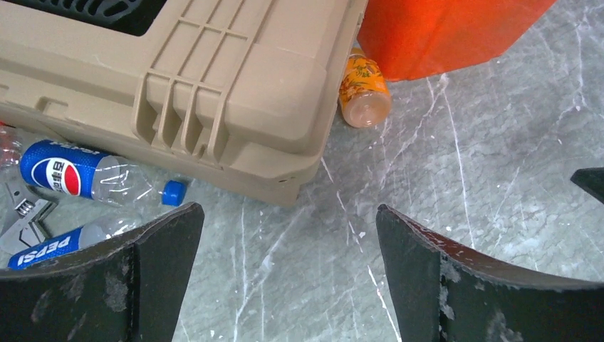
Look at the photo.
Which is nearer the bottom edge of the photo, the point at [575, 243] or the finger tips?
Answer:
The point at [575, 243] is nearer the bottom of the photo than the finger tips.
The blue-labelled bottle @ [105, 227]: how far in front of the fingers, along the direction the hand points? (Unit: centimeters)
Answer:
Close to 7.5 centimeters.
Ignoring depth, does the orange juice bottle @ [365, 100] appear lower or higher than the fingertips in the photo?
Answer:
In the photo, the orange juice bottle @ [365, 100] appears higher than the fingertips.
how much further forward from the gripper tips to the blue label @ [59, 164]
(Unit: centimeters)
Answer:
Roughly 13.7 centimeters.
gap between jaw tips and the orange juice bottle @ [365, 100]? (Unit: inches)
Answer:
10.5 inches.
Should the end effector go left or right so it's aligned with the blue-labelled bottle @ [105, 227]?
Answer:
It's left for the blue-labelled bottle @ [105, 227].
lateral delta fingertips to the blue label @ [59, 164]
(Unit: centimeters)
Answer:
About 26.3 centimeters left, I think.
